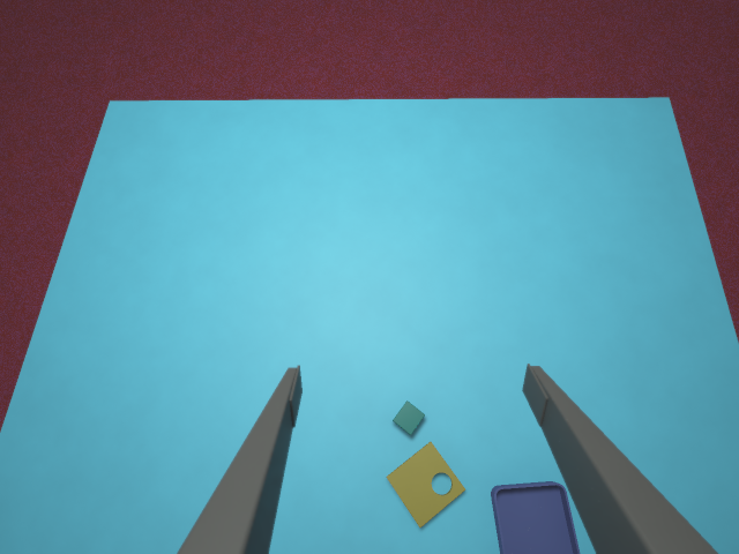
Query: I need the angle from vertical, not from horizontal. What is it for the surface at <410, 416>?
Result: 90°.
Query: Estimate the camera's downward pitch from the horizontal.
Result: 69°.
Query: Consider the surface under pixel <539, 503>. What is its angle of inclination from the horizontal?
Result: 0°.
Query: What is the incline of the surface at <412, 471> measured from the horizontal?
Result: 0°.
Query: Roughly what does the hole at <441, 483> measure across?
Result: 2.4 cm.
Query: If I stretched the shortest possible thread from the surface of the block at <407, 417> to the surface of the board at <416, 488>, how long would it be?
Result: 1.9 cm.
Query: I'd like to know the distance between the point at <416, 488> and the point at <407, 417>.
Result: 7.8 cm.
